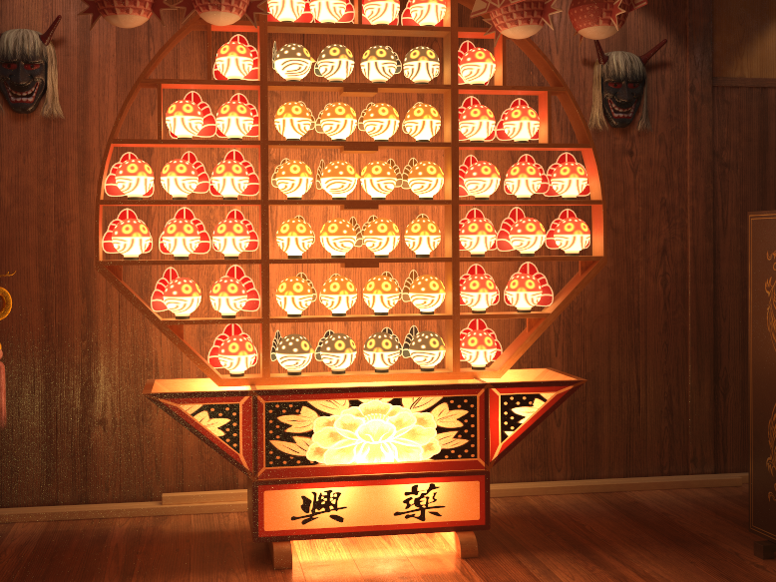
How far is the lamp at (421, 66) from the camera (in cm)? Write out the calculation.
Endpoints: (422, 45), (421, 83)
True size ~ 14.6 cm
Apparent size = sqrt((422 - 421)**2 + (83 - 45)**2) = 38 px
Focal length ~ 880 px
Depth = focal length * true size / apparent size = 880 * 14.6 / 38 = 338.1 cm
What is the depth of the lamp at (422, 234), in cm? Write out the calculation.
Endpoints: (409, 223), (435, 249)
True size ~ 14.2 cm
Apparent size = sqrt((435 - 409)**2 + (249 - 223)**2) = 37 px
Depth = focal length * true size / apparent size = 880 * 14.2 / 37 = 337.7 cm
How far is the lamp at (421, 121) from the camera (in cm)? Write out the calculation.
Endpoints: (433, 106), (411, 136)
True size ~ 14.3 cm
Apparent size = sqrt((433 - 411)**2 + (136 - 106)**2) = 37 px
Depth = focal length * true size / apparent size = 880 * 14.3 / 37 = 340.1 cm
